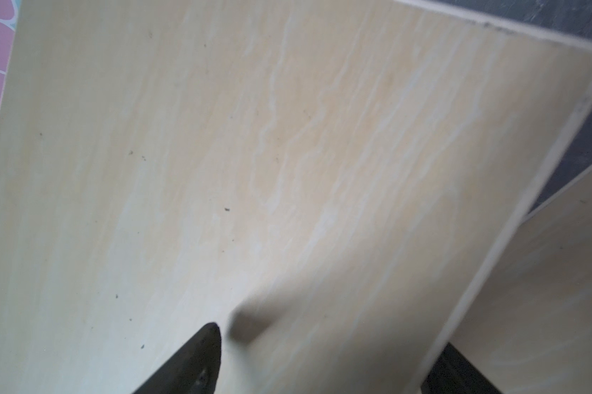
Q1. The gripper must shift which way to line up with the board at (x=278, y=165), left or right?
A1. left

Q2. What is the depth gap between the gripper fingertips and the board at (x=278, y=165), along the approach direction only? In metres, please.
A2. 0.030

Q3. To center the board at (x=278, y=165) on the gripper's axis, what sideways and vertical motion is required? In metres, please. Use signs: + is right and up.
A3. [-0.017, 0.059]

